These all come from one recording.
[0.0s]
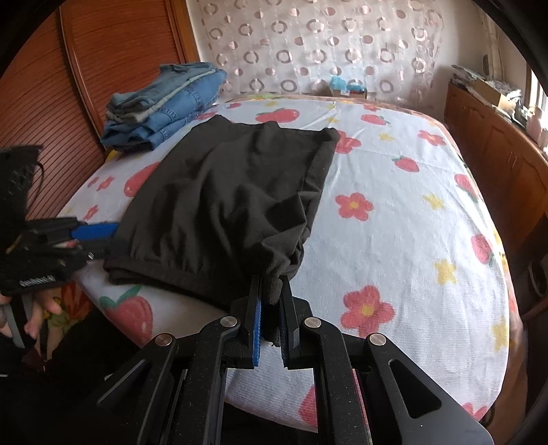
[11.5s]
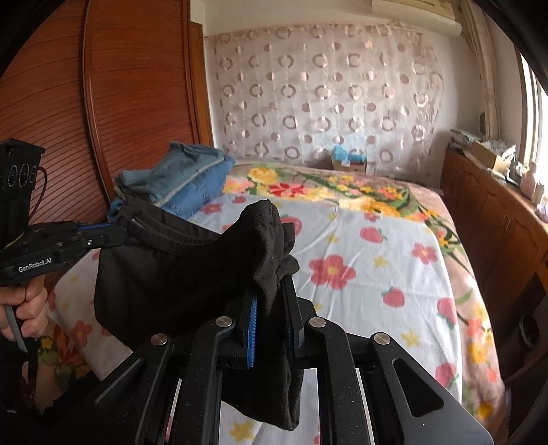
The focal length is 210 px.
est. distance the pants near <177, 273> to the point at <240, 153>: 2.269 metres
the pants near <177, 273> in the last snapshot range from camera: 0.157 metres
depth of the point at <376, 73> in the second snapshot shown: 1.308 metres
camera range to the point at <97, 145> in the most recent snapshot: 0.619 metres
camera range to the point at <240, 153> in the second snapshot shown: 2.245 metres
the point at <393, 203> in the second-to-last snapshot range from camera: 0.170 metres
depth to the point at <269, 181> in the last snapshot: 1.298 metres
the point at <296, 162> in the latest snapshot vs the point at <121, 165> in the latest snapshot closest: the point at <121, 165> in the latest snapshot
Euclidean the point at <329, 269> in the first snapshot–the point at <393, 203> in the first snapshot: 0.094 metres
